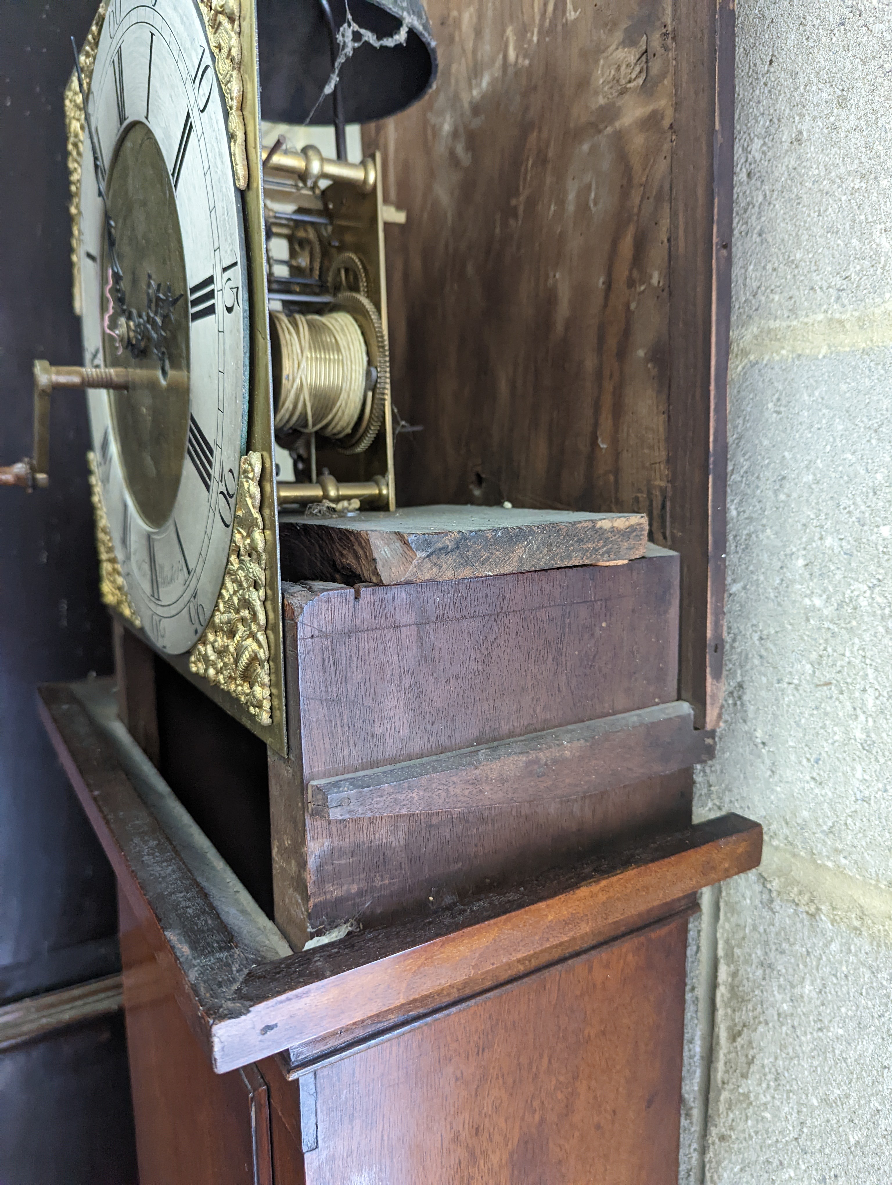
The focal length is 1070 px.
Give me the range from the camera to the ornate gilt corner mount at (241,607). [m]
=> 0.355 m
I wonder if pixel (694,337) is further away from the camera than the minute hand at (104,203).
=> no
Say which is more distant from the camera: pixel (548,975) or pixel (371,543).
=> pixel (548,975)
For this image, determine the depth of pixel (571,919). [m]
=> 0.366 m
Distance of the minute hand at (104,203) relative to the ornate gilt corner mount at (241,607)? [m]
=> 0.237 m
